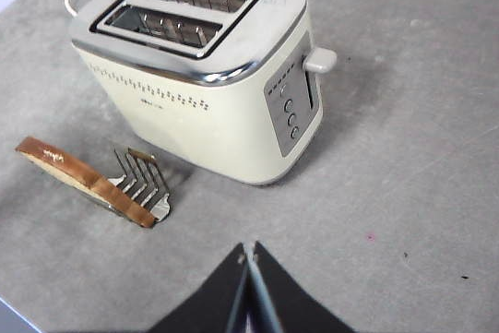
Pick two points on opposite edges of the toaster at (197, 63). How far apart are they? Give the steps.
Real span ≈ 27.3 cm
Edges: (70, 34), (321, 93)
Span in pixels = √((321 − 70)² + (93 − 34)²) = 258 px
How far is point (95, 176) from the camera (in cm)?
38.6
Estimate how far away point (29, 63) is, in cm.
76.1
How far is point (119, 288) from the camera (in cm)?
45.7
